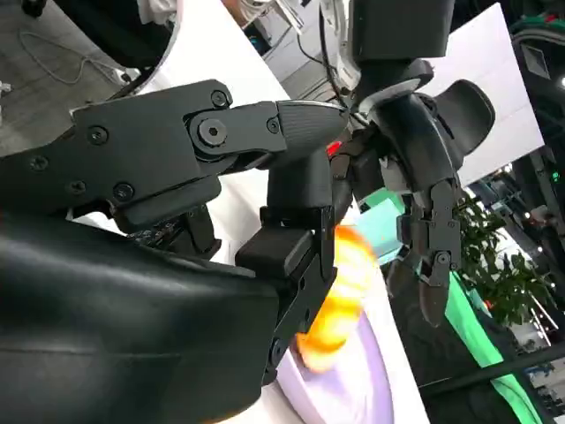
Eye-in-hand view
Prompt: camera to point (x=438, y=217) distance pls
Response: 0.230 meters

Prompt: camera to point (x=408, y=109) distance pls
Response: 0.228 meters

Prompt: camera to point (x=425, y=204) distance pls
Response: 0.231 meters

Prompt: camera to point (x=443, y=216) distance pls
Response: 0.230 meters

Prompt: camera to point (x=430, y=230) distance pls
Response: 0.230 meters

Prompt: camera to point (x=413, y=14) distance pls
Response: 0.156 meters

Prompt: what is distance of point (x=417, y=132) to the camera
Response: 0.224 meters

